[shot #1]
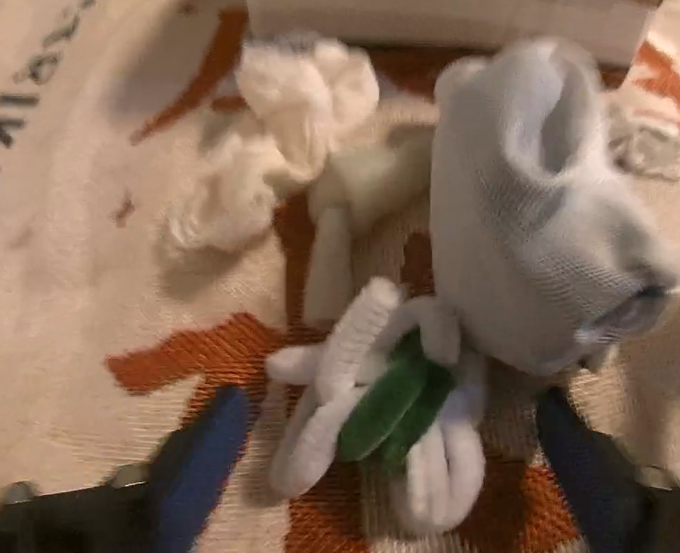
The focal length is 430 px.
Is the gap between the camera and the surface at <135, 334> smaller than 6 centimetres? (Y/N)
N.
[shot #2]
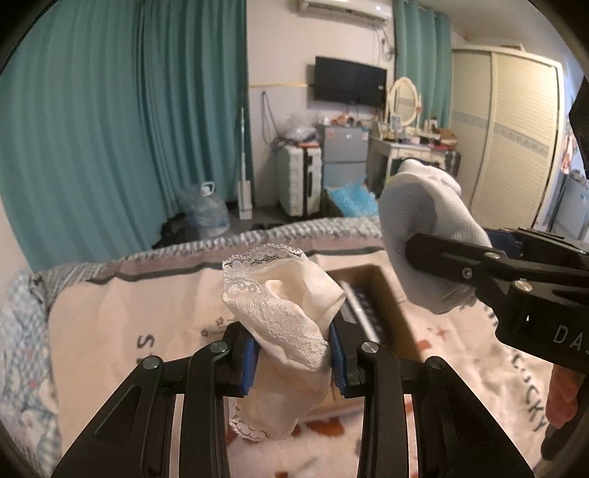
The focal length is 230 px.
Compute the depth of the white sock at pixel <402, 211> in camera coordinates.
Close to 11.3 centimetres.
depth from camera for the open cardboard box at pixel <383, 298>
31.4 centimetres, roughly.
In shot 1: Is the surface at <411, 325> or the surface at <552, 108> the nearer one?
Going with the surface at <552, 108>.
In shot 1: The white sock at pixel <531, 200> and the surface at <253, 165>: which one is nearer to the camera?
The white sock at pixel <531, 200>, by the look of it.
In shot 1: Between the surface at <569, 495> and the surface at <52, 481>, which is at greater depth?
The surface at <52, 481> is the more distant one.
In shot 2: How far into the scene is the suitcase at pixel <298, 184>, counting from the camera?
The depth is 172.0 centimetres.
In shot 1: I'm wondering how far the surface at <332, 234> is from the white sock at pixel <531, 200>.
7.3 centimetres or so.
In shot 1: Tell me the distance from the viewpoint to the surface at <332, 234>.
Somewhere near 13.9 centimetres.
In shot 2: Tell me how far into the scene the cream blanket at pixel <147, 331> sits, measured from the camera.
The camera is 34.6 centimetres from the cream blanket at pixel <147, 331>.
